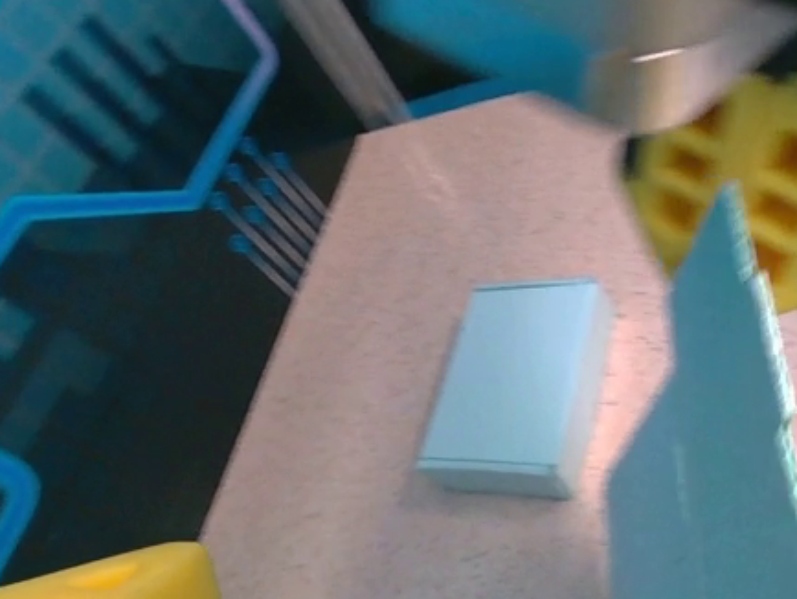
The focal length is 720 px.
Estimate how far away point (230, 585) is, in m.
0.550
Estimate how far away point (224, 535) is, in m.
0.581
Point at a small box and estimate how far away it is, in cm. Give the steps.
Location: (526, 372)
Edge pixels: (493, 491), (546, 281)
Size in pixels = √((546 - 493)² + (491 - 281)²) = 217 px
Physical size ≈ 15.6 cm
Distance from the camera = focal length × physical size / size in pixels = 720 × 15.6 / 217 = 51.8 cm
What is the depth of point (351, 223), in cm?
76.2
